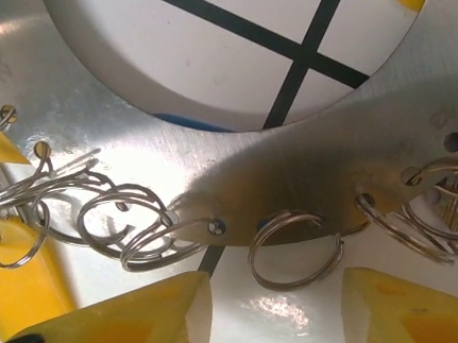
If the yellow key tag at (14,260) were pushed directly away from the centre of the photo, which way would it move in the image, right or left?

left

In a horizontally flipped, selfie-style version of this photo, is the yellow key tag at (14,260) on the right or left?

right

